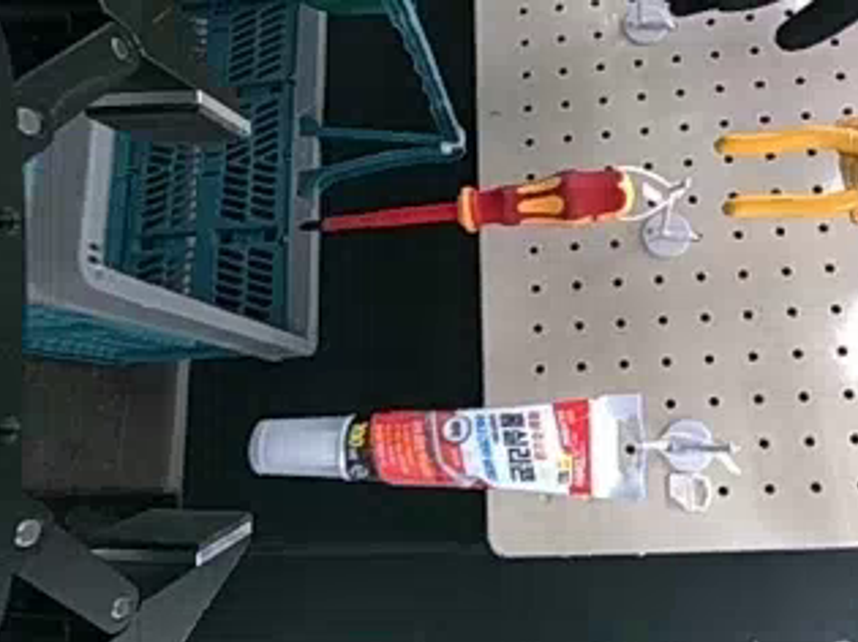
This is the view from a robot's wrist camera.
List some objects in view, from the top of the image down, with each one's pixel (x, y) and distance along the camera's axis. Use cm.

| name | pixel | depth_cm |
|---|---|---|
| red screwdriver | [597, 194] | 33.2 |
| teal plastic basket | [208, 224] | 43.8 |
| white plastic hook | [665, 232] | 42.0 |
| silicone sealant tube | [565, 447] | 30.3 |
| white plastic hook | [687, 447] | 38.9 |

